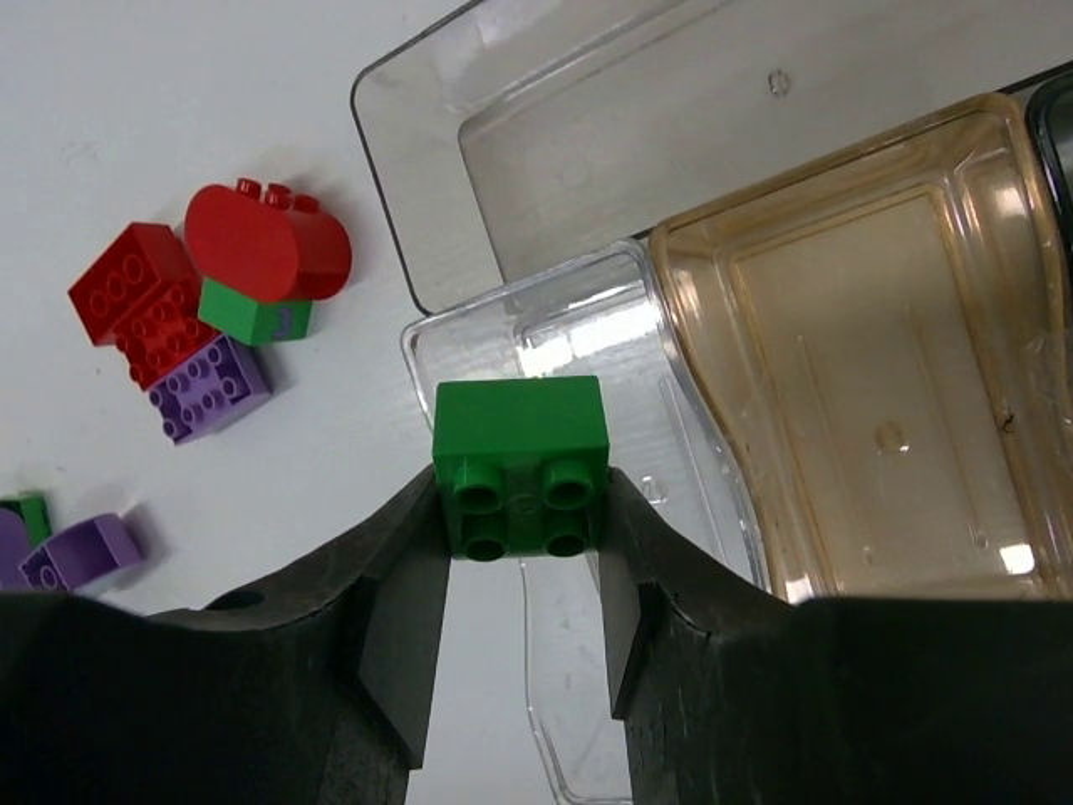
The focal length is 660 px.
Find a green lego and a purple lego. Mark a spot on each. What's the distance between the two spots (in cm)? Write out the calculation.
Green lego: pixel (520, 445), depth ≈ 13.0 cm
Purple lego: pixel (218, 384), depth ≈ 29.7 cm
Offset across the image ≈ 14.6 cm
Depth offset = 29.7 - 13.0 = 16.7 cm
Straight-line distance = √(offset across the image² + depth offset²) = √(14.6² + 16.7²) = 22.2 cm
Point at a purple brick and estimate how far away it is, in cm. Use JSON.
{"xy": [12, 520], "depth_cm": 38.3}
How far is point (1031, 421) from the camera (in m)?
0.186
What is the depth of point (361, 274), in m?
0.278
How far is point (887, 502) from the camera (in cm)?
21.0
